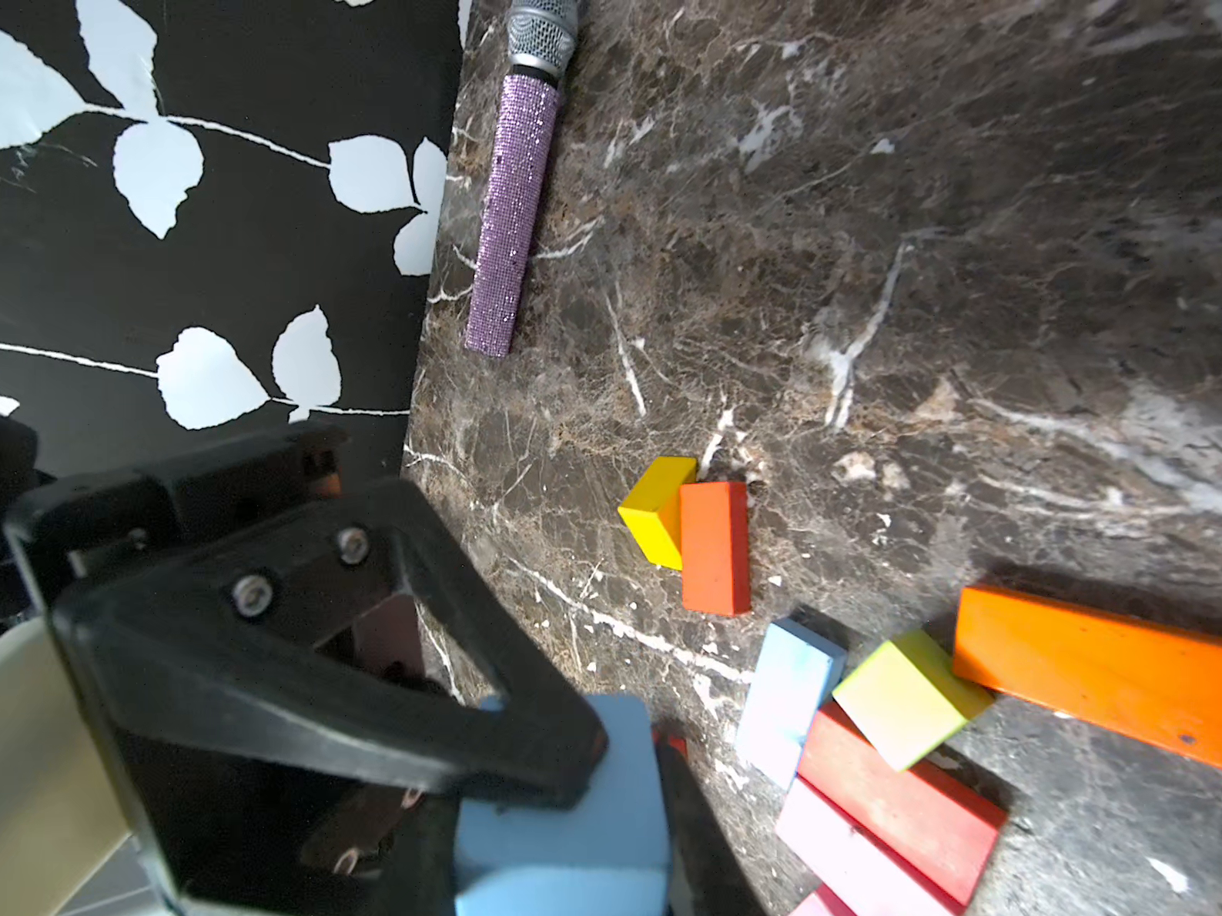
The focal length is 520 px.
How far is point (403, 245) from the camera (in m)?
0.603
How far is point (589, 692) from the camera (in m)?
0.342
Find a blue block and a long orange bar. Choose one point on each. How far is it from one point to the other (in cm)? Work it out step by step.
Blue block: pixel (580, 864), depth ≈ 6.8 cm
Long orange bar: pixel (1109, 656), depth ≈ 14.6 cm
Offset in the image plane ≈ 15.3 cm
Depth offset = 14.6 - 6.8 = 7.8 cm
Straight-line distance = √(offset in the image plane² + depth offset²) = √(15.3² + 7.8²) = 17.2 cm
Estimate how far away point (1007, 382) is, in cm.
17.7
